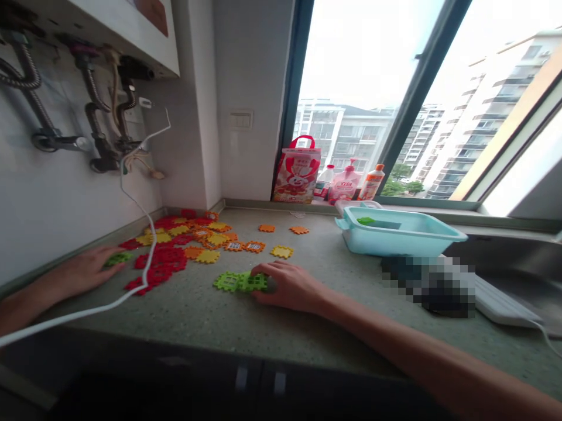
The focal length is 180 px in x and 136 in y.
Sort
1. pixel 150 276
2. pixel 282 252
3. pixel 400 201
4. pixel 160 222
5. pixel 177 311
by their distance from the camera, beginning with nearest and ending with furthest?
pixel 177 311 < pixel 150 276 < pixel 282 252 < pixel 160 222 < pixel 400 201

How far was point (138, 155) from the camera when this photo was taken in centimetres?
44.5

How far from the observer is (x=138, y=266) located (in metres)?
0.377

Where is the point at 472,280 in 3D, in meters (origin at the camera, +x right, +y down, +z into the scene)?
(0.349, 0.171, 0.391)

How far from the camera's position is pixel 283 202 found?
2.695 ft

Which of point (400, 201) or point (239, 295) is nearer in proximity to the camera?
point (239, 295)

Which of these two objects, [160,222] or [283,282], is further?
[160,222]

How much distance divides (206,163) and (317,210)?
20.77 inches

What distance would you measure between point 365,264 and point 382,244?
8.1 centimetres

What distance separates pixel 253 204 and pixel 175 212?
0.319 metres

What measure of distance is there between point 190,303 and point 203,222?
0.350 metres

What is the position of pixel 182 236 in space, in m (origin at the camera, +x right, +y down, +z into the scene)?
(-0.294, 0.104, 0.506)

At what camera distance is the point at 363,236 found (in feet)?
1.667

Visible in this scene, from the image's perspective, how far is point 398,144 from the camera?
0.781m

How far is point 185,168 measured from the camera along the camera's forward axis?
1.848 ft

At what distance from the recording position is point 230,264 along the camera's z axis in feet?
1.376

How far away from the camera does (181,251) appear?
439 mm

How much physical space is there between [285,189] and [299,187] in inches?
2.37

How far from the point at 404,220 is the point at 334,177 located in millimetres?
344

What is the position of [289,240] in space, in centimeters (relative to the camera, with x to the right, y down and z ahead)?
(2.1, 12.0, 55.5)

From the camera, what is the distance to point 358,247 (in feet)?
1.716

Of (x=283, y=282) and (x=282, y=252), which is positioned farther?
(x=282, y=252)

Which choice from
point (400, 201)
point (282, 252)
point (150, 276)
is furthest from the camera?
point (400, 201)
